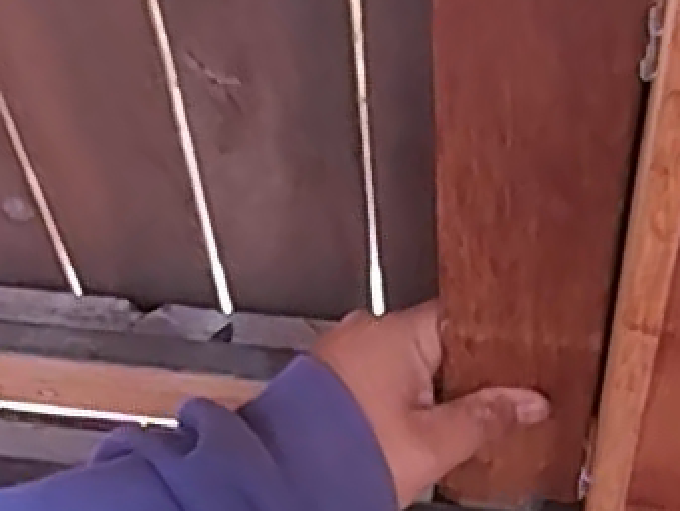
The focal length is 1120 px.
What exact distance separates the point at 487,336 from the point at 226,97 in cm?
14.5

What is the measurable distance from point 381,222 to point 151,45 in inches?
4.73

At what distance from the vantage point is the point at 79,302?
57.3 centimetres

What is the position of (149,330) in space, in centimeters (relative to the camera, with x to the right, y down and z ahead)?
(-9.2, 3.7, 56.1)

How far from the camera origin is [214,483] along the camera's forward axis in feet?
1.365

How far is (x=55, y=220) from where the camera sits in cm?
54.9

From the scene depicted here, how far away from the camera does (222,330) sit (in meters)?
0.556

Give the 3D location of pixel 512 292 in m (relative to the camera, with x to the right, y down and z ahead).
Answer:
(0.065, 0.014, 0.419)

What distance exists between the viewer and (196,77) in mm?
469

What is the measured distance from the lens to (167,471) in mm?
411

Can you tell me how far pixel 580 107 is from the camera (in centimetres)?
34.8

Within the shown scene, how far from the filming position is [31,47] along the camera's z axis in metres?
0.484

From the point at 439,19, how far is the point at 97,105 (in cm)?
20.4

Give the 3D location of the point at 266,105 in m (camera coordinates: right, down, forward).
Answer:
(-0.029, -0.061, 0.470)

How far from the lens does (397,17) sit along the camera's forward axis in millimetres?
430

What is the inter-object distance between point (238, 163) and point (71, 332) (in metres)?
0.136
